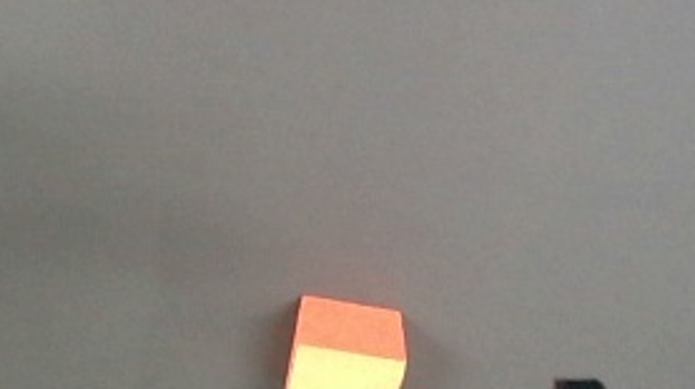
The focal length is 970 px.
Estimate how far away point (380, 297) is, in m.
0.577
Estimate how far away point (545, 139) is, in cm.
55.5
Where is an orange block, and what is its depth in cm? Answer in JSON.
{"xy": [347, 357], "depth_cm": 51.9}
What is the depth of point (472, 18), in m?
0.542
